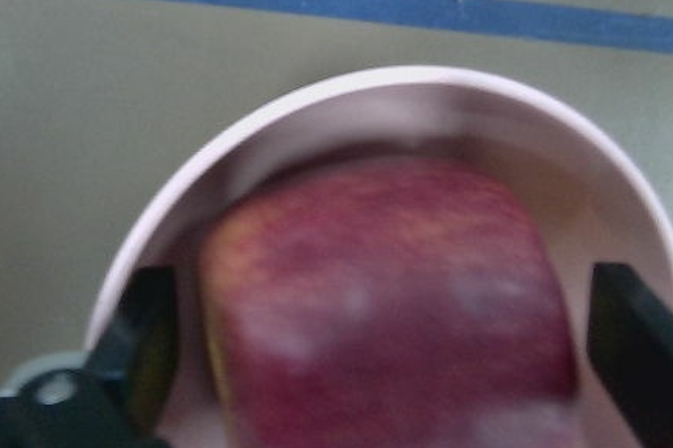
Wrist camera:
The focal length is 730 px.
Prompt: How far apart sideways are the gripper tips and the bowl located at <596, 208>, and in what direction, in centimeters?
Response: Right by 6cm.

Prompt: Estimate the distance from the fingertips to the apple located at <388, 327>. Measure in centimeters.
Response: Approx. 3cm.

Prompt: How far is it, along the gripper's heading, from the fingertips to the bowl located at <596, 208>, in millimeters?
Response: Approx. 41mm.

